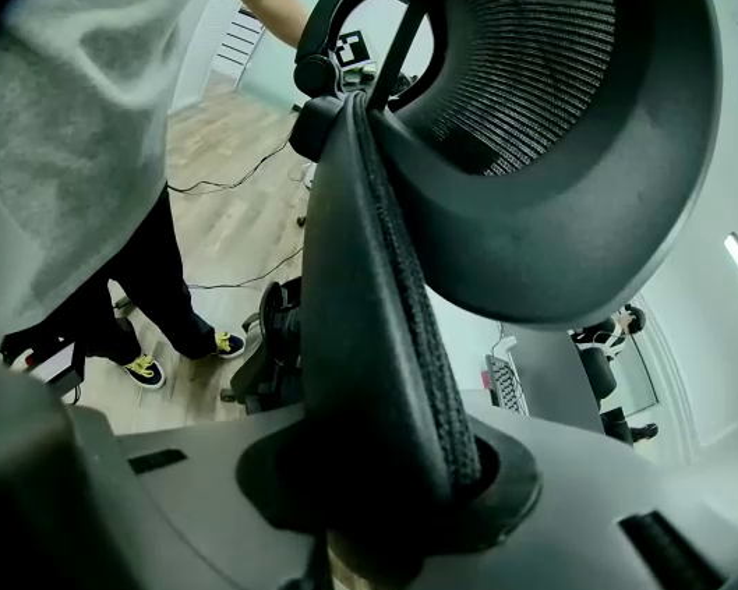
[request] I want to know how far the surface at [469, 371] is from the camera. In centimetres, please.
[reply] 51.9
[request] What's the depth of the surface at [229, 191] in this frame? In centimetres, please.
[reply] 121.4
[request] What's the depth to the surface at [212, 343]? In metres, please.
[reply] 0.756
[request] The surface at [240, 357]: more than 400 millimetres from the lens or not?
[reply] Yes.
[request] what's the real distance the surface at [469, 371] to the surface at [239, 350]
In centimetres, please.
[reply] 92.5
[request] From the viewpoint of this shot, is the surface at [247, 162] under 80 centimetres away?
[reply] No.
